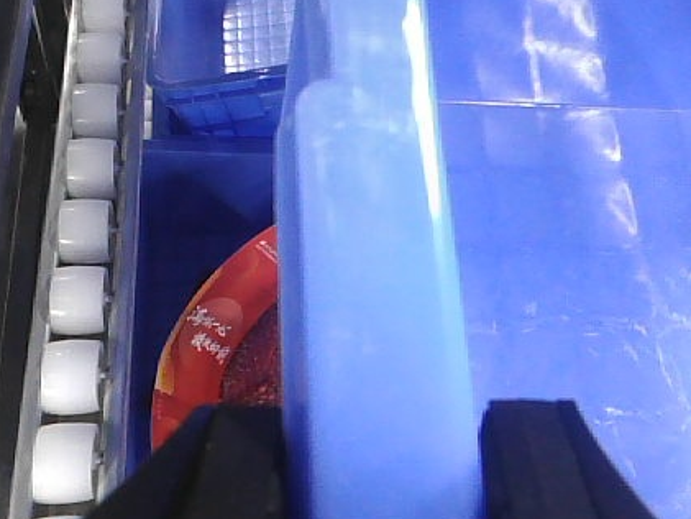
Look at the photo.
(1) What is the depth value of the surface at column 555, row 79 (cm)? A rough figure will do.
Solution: I'd say 32 cm.
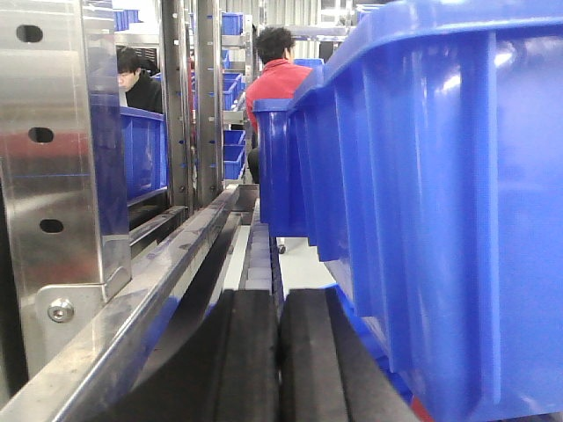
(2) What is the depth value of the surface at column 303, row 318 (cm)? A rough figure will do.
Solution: I'd say 9 cm.
